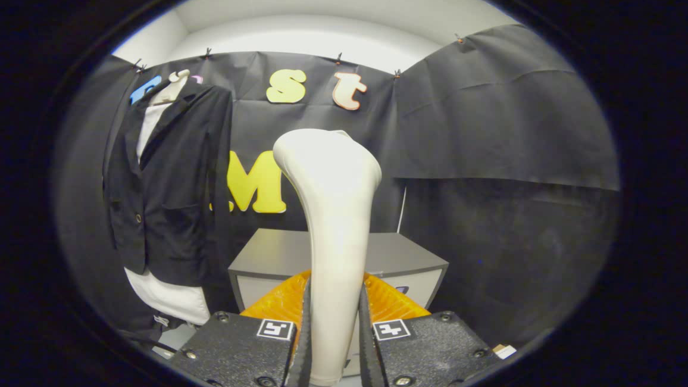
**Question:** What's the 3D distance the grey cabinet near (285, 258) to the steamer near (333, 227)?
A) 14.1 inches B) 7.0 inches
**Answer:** A

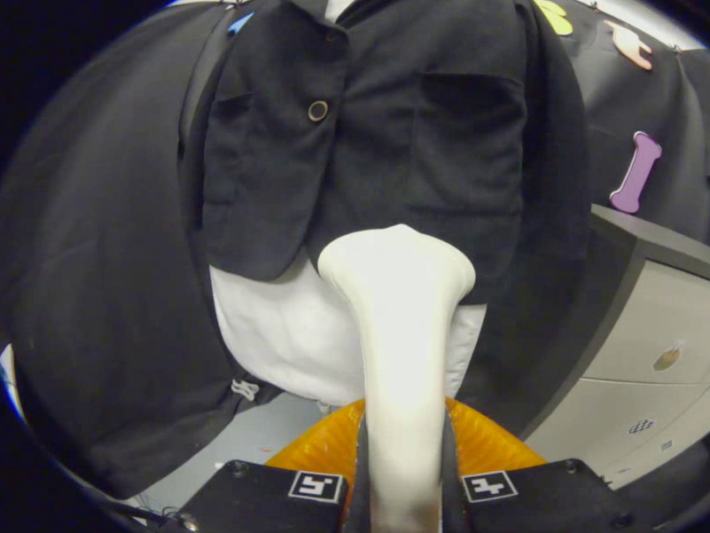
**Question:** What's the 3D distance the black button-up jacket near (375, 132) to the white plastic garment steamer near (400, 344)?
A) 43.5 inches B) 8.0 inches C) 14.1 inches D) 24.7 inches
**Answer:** B

